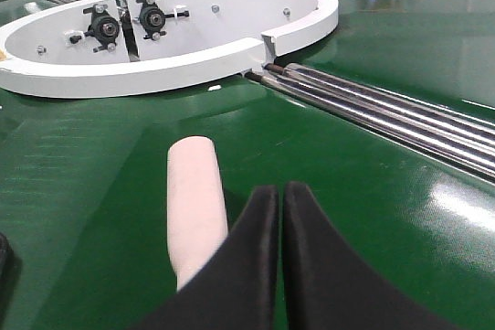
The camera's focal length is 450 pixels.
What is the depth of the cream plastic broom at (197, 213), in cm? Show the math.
Actual size ≈ 4.0 cm
Edges: (166, 213), (226, 213)
Size in pixels = 226 − 166 = 60 px
Distance from the camera = focal length × actual size / size in pixels = 450 × 4.0 / 60 = 30.0 cm
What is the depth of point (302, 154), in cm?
44.9
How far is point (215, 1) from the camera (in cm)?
112.4
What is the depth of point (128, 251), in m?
0.34
